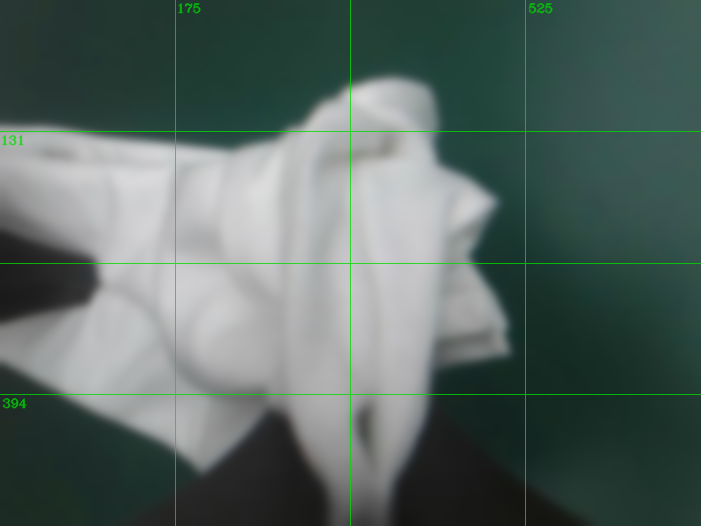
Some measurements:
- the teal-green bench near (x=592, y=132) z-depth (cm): 18.4
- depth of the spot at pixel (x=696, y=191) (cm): 17.0
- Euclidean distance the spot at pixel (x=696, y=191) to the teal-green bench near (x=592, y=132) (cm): 3.6
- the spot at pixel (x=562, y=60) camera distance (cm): 18.9
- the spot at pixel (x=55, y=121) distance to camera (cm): 31.9
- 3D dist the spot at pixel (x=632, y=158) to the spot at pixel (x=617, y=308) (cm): 4.9
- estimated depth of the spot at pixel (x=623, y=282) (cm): 17.8
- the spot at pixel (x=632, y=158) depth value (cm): 17.8
